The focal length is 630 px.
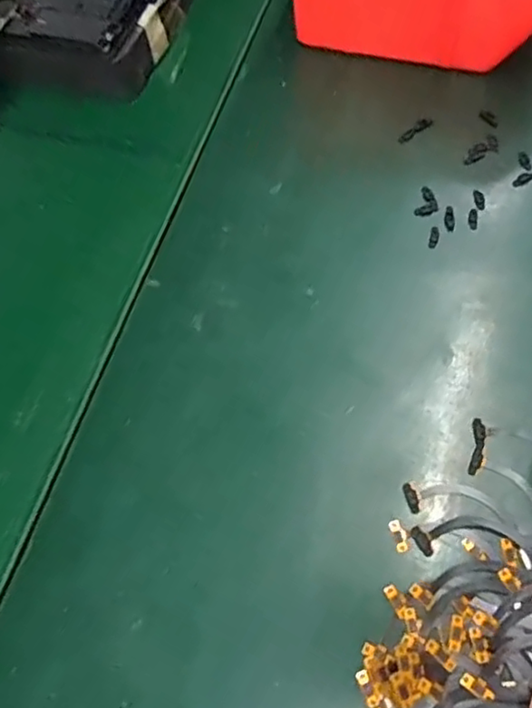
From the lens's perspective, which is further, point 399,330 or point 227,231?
point 227,231

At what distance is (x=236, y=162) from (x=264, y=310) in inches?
3.32

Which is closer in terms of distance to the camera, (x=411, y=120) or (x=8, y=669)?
(x=8, y=669)

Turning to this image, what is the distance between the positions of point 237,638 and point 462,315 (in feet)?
0.484

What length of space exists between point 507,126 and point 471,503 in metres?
0.184

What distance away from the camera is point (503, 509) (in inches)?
8.15

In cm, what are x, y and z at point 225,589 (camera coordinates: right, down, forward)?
(-1.3, 8.0, 21.0)

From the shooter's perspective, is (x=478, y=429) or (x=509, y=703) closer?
(x=509, y=703)

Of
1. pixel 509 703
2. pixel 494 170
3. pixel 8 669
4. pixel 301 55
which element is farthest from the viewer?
pixel 301 55

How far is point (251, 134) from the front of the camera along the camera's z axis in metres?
0.310

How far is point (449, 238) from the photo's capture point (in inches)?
10.47

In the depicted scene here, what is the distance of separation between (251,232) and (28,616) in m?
0.171

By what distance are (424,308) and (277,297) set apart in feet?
0.198

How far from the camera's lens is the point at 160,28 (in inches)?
13.42

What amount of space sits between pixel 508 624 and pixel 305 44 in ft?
0.932

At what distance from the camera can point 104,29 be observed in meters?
0.320

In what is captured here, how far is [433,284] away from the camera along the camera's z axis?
25.6cm

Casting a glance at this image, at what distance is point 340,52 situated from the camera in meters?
0.323

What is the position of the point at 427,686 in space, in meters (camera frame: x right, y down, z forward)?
(0.049, 0.101, 0.181)

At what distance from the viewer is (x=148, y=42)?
1.104 ft

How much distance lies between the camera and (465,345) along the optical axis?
9.46 inches

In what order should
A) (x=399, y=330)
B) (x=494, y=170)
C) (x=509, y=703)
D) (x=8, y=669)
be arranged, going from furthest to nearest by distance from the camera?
1. (x=494, y=170)
2. (x=399, y=330)
3. (x=8, y=669)
4. (x=509, y=703)

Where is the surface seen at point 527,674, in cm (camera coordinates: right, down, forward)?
(8.0, 9.9, 17.9)
